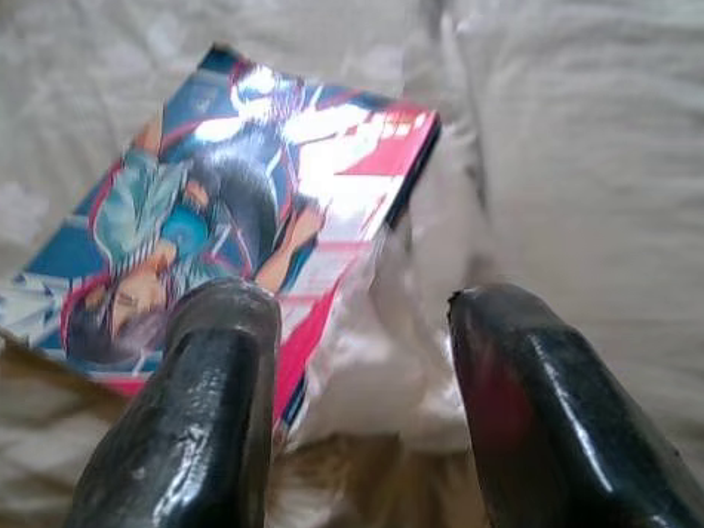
Question: What depth would a depth sensor at the camera report for the spot at column 246, row 384?
Answer: Approx. 6.4 cm

Question: Camera distance of the spot at column 30, row 31?
Answer: Approx. 34.0 cm

Question: camera to the spot at column 362, row 516 distance pls
Answer: Approx. 21.5 cm

Question: Which is further into the scene, the spot at column 371, row 414 or the spot at column 583, row 40?
Answer: The spot at column 583, row 40

Question: I'd like to know the distance between the spot at column 246, row 384 and the spot at column 371, row 414.
Answer: Approx. 14.4 cm

Question: As seen in the photo, which lies farther from the camera: the spot at column 282, row 496 or the spot at column 24, row 28?
Answer: The spot at column 24, row 28

